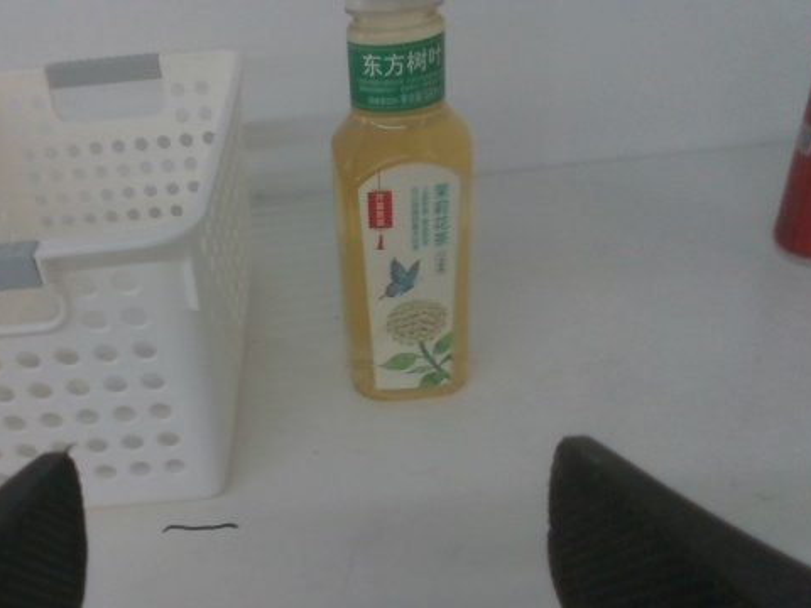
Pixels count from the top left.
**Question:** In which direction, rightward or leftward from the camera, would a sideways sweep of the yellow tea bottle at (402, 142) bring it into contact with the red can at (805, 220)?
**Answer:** Rightward

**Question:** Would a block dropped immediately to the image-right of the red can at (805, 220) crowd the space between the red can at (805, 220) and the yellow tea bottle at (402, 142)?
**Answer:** No

